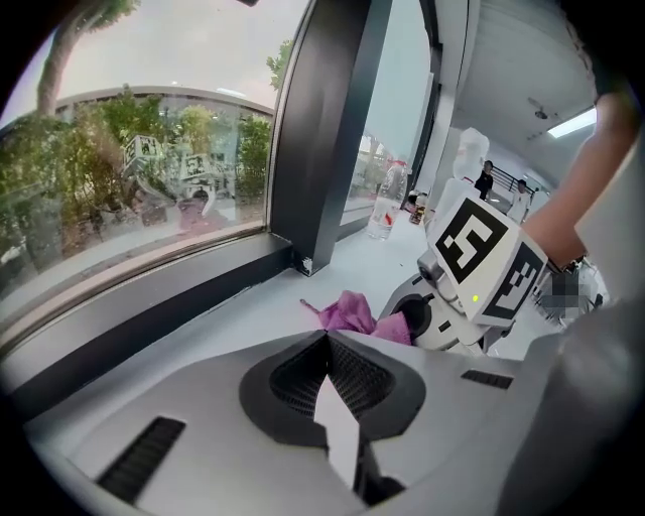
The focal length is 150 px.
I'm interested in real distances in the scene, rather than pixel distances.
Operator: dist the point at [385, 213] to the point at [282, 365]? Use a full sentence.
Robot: The distance separating the point at [385, 213] and the point at [282, 365] is roughly 52.8 cm.
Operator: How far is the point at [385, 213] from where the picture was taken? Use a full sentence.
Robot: Looking through the camera, the point at [385, 213] is about 49.1 cm away.
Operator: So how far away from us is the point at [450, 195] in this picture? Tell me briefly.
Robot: The point at [450, 195] is at a depth of 104.4 cm.
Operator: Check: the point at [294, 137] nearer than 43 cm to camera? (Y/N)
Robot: Y
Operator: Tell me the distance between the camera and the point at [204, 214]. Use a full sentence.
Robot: The distance from the camera to the point at [204, 214] is 19.7 cm.
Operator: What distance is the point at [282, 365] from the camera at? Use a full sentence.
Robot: The point at [282, 365] has a depth from the camera of 6.3 cm.
